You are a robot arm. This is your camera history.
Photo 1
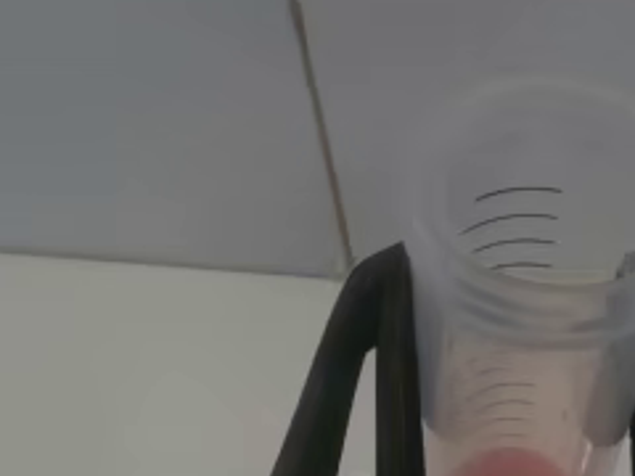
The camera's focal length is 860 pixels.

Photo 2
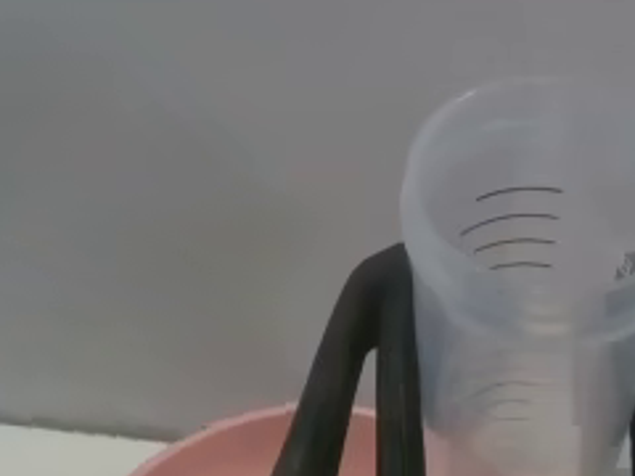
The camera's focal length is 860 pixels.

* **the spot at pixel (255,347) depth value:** 11.8in
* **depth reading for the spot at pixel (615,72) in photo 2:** 9.1in
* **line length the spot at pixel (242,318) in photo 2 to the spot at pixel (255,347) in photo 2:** 0.6in
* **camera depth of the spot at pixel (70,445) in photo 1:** 15.8in
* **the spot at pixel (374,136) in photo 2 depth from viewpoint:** 9.7in
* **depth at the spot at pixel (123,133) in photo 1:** 17.0in
